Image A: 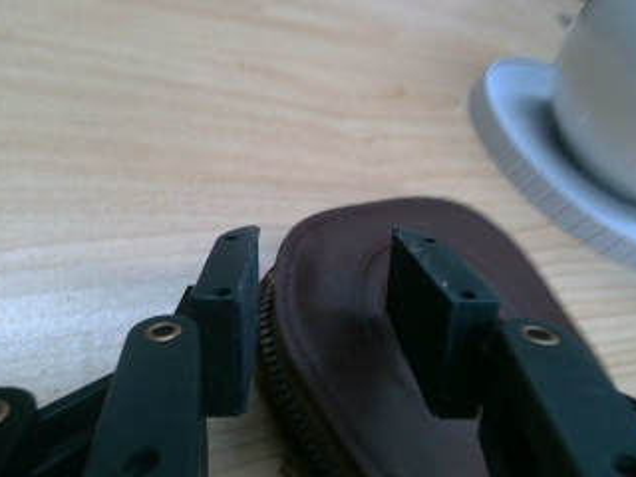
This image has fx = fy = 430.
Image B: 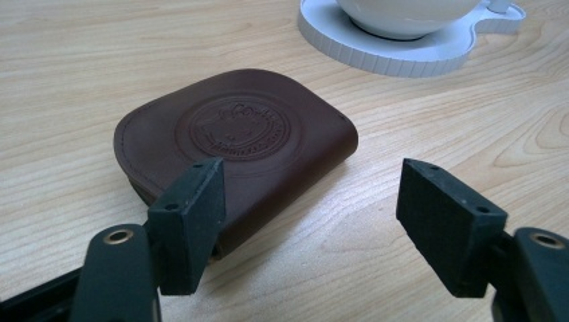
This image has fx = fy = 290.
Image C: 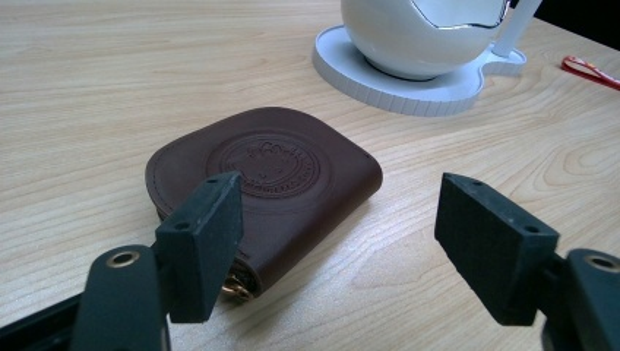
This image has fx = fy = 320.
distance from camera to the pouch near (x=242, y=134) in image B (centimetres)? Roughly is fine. approx. 14 centimetres
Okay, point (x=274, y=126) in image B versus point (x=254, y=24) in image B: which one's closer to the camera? point (x=274, y=126) in image B
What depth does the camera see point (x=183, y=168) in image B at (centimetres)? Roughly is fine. approx. 12 centimetres
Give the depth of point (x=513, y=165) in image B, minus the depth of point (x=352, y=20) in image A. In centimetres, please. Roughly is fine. -10 centimetres
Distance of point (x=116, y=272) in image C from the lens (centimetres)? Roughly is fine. approx. 6 centimetres
